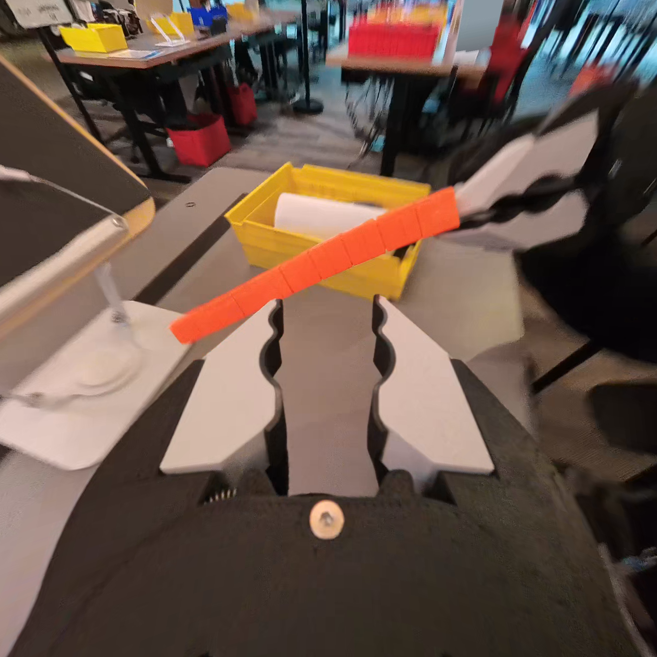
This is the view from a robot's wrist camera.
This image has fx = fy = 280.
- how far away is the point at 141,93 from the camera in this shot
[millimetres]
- roughly 1981 mm
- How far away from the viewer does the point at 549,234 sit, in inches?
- roughly 6.8 in
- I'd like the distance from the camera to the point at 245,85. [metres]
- roughly 2.791 m
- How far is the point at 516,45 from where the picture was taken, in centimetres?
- roughly 162.9 cm
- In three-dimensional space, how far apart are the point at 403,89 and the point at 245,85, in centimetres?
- roughly 225.4 cm
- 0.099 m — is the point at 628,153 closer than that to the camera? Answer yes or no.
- no
